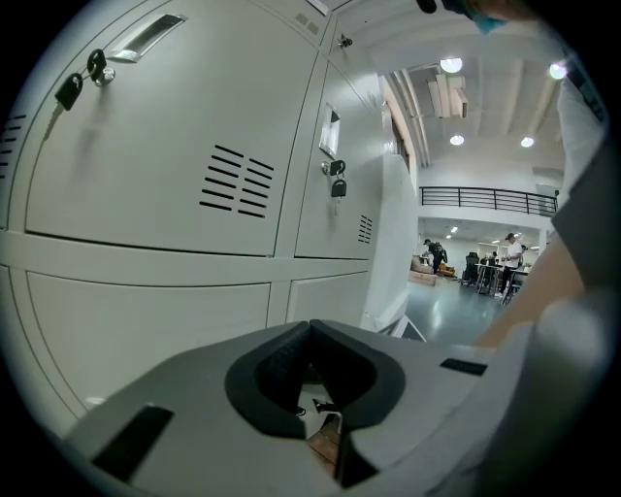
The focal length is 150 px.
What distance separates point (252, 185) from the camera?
0.139m

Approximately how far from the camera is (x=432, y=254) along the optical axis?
4.013 metres

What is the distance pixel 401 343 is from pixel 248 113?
225 millimetres

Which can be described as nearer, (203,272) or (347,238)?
(203,272)

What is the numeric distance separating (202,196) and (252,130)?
3.46 inches

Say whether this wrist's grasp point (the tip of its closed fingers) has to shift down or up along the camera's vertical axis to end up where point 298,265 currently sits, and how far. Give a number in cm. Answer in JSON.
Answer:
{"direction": "up", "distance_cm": 2.6}

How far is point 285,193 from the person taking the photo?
0.552 ft

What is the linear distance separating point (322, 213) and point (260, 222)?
0.101m

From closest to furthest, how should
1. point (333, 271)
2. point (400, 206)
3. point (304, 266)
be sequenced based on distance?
point (304, 266), point (333, 271), point (400, 206)

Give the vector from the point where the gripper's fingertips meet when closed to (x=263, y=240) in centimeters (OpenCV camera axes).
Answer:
(-5.7, -5.8, 4.6)

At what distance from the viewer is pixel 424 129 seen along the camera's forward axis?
3.135 meters

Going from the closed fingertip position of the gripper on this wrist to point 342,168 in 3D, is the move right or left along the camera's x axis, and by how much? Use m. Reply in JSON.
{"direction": "right", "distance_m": 0.039}

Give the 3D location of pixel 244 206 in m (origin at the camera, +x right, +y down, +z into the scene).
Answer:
(-0.064, -0.038, 0.136)

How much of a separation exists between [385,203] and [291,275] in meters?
0.351

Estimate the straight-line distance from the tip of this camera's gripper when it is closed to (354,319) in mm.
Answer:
307

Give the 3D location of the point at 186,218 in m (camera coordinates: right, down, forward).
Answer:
(-0.101, -0.022, 0.101)

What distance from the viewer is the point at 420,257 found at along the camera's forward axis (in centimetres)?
388.2

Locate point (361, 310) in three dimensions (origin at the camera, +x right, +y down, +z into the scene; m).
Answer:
(0.149, 0.185, 0.381)

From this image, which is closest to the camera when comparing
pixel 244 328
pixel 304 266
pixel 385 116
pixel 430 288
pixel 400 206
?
pixel 244 328

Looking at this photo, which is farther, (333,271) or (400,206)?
(400,206)

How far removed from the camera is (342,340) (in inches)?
2.73

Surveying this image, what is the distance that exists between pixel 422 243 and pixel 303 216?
23.556 ft

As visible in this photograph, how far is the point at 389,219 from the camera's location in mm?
379

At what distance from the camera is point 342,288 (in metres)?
0.284

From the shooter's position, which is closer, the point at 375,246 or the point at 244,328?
the point at 244,328

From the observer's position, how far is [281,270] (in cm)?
17.8

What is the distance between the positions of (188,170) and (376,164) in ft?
1.379
